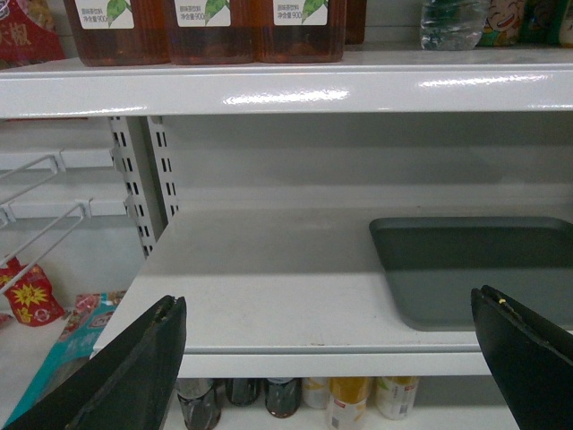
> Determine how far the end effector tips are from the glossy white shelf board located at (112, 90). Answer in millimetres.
222
